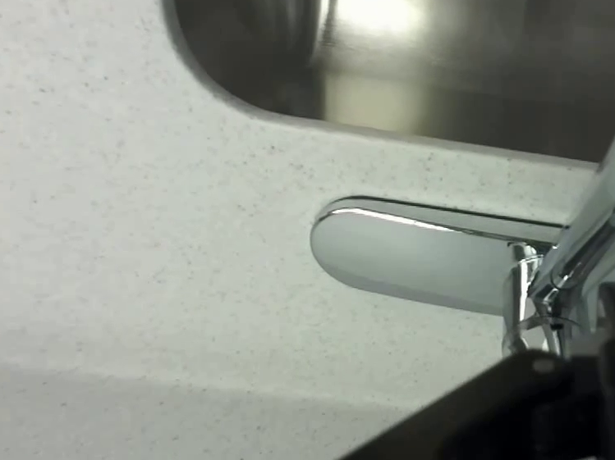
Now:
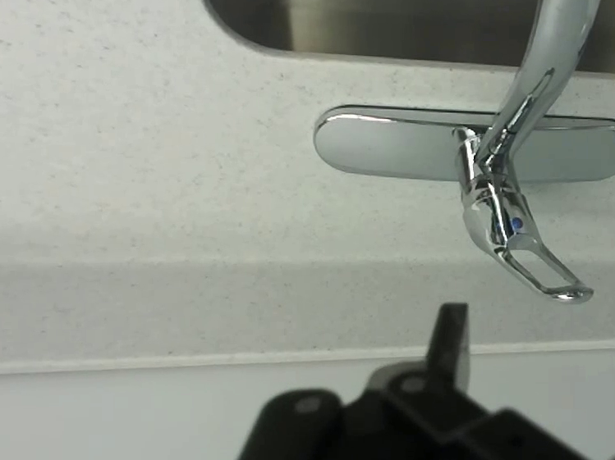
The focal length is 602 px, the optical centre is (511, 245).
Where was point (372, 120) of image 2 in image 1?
[392, 219]
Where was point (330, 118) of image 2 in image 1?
[335, 211]
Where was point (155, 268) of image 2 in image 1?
[101, 383]
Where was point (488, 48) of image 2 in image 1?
[570, 141]
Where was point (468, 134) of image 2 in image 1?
[527, 253]
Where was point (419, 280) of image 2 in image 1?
hidden
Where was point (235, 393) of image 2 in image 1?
out of view
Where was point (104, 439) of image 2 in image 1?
out of view
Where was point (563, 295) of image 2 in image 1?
out of view
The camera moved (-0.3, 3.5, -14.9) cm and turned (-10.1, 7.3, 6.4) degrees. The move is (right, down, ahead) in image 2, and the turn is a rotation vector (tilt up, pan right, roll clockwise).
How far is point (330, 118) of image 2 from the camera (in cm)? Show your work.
In image 1: (335, 211)
Lens distortion: small
Without the rotation = (335, 211) rotated by (10.1, -7.3, -6.4) degrees = (233, 124)
Parallax in x = 233 − 330 = -97 px
Pixels from centre = 233 − 511 = -278 px
Depth = (focal length × move right − pixels from centre × move ahead) ÷ parallax = (602 × (-0.3) − (-278) × (-14.9)) ÷ (-97) = (-180.6 − 4142.2) ÷ (-97) = -4322.8 ÷ (-97) = 44.6 cm
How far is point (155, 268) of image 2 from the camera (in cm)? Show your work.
In image 1: (101, 383)
Lens distortion: small
Without the rotation = (101, 383) rotated by (10.1, -7.3, -6.4) degrees = (8, 335)
Parallax in x = 8 − 155 = -147 px
Pixels from centre = 8 − 511 = -503 px
Depth = (focal length × move right − pixels from centre × move ahead) ÷ parallax = (602 × (-0.3) − (-503) × (-14.9)) ÷ (-147) = (-180.6 − 7494.7) ÷ (-147) = -7675.3 ÷ (-147) = 52.2 cm
